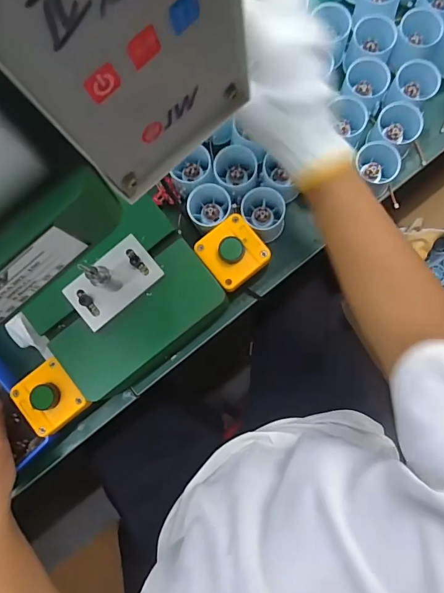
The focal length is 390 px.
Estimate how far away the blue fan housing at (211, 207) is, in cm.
48.0
